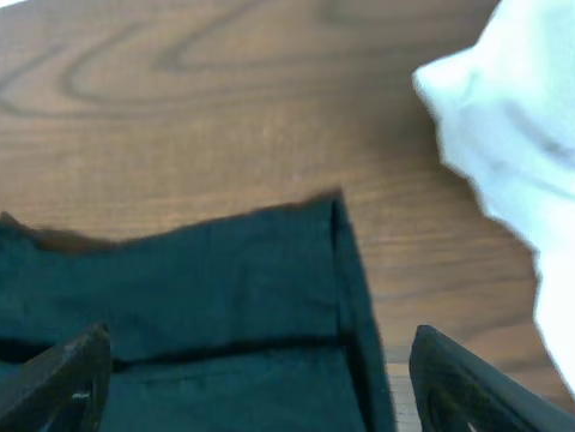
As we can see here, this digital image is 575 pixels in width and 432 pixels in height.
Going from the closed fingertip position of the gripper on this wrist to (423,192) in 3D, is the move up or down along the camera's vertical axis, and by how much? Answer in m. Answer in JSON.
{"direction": "up", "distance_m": 0.049}

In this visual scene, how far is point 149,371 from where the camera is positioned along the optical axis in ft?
0.849

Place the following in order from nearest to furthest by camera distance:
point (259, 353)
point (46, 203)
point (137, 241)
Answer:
point (259, 353)
point (137, 241)
point (46, 203)

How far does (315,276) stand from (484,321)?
101 mm

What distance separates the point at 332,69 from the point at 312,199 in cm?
9.6

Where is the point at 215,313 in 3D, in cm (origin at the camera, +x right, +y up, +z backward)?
(-5.0, -6.7, -26.6)

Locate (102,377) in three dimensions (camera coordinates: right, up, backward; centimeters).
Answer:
(-4.4, -3.8, -8.8)

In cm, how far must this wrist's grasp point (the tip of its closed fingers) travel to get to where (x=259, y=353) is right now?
16.4

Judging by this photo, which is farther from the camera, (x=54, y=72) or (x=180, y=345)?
(x=54, y=72)

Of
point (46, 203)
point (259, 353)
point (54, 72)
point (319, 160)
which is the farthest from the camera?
point (54, 72)

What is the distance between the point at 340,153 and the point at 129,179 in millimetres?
168

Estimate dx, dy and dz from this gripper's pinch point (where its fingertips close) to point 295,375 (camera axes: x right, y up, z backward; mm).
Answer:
(12, -63, -145)

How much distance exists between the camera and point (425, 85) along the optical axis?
9.86 inches

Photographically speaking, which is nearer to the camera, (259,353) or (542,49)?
(542,49)

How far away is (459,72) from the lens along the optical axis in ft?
0.762

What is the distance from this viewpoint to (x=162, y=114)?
0.309 m

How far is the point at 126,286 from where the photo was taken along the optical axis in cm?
28.8

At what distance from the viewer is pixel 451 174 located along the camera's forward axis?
9.82 inches

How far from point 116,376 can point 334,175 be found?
0.674ft

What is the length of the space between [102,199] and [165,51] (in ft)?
0.443

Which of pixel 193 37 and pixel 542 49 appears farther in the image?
pixel 193 37

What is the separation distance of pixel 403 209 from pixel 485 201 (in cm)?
4.8

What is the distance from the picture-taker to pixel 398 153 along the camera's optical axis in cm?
25.9

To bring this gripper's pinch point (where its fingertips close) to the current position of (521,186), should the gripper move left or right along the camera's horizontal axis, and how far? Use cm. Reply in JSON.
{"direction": "right", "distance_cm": 12.4}

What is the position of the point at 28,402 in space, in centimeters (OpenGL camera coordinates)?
(-4.2, -3.0, -6.0)

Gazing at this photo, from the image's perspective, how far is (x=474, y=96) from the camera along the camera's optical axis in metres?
0.211

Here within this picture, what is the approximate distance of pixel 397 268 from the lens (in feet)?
0.812
